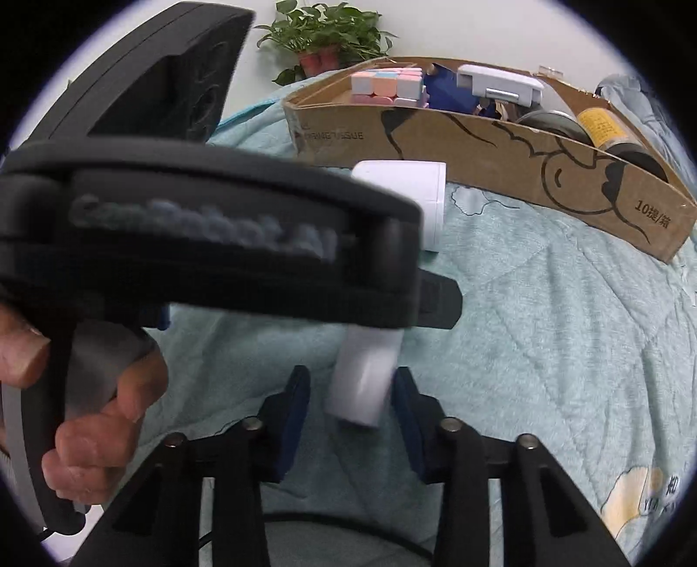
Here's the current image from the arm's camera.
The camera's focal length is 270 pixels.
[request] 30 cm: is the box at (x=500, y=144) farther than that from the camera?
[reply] No
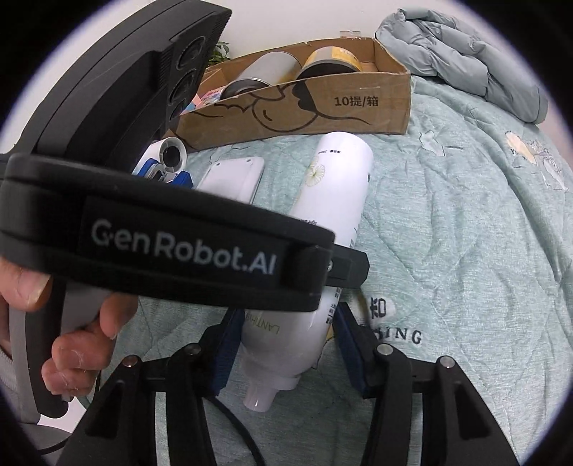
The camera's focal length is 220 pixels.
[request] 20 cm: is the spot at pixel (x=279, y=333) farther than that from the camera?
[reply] No
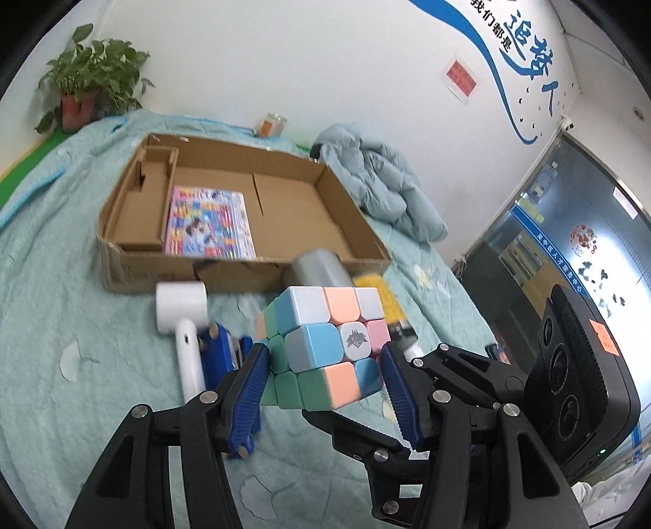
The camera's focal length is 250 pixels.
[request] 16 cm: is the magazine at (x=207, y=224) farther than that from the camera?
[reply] Yes
